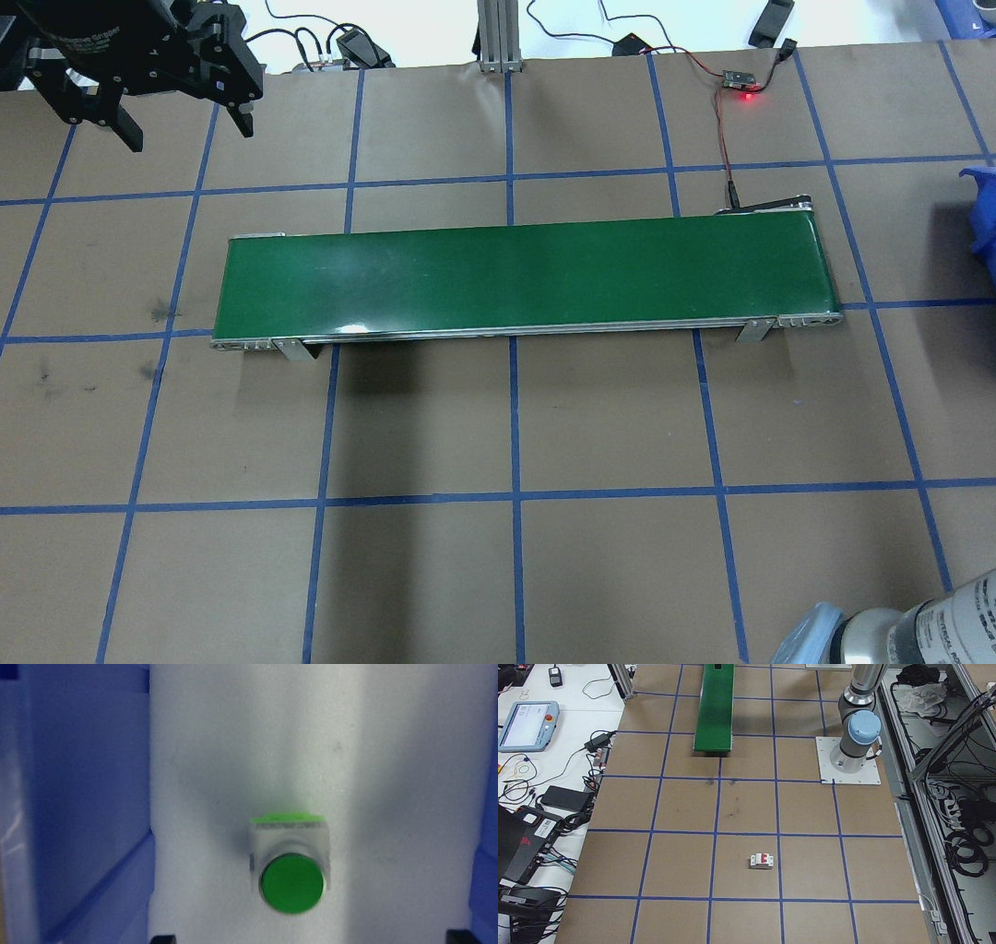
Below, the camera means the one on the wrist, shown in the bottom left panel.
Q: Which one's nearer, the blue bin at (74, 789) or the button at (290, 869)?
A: the blue bin
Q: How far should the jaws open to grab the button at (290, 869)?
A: 1.1 inches
